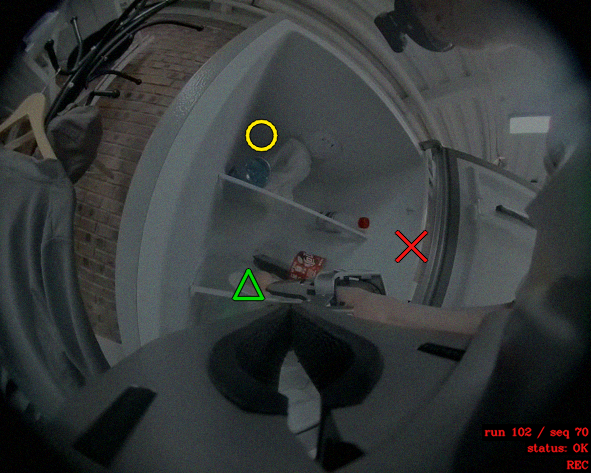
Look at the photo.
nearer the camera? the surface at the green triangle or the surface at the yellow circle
the surface at the green triangle
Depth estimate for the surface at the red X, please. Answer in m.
0.294 metres
